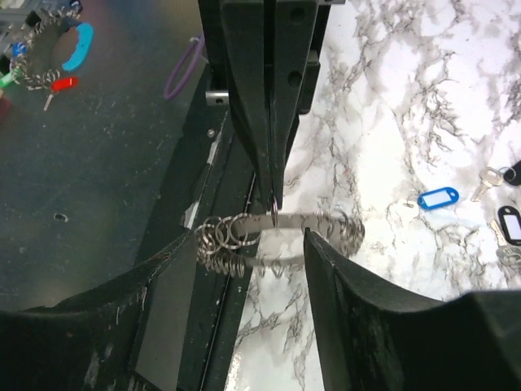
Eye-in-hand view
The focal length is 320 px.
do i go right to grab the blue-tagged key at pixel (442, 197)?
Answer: Yes.
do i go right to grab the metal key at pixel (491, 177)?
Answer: Yes.
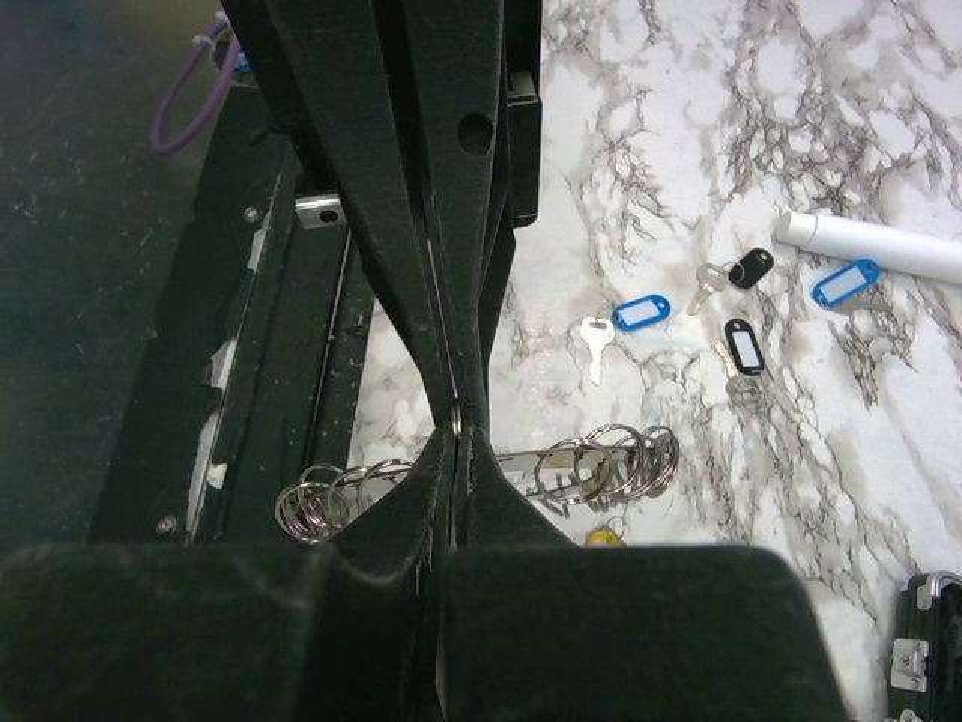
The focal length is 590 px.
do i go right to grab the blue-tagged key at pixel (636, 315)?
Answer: Yes.
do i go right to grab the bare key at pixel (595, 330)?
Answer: Yes.
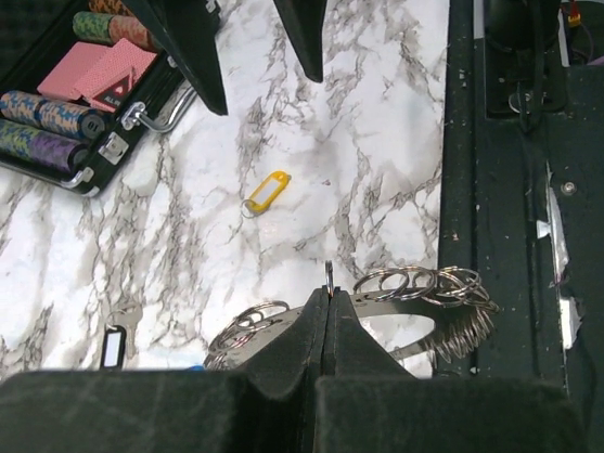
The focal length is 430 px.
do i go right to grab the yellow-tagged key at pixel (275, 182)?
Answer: No.
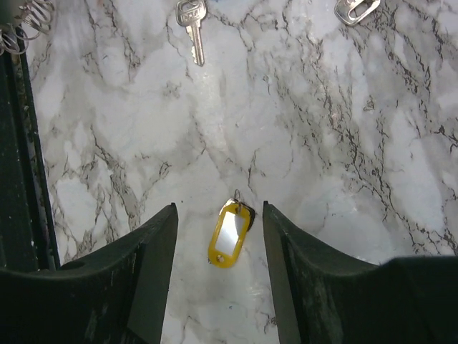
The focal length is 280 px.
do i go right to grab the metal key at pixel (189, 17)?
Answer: No.
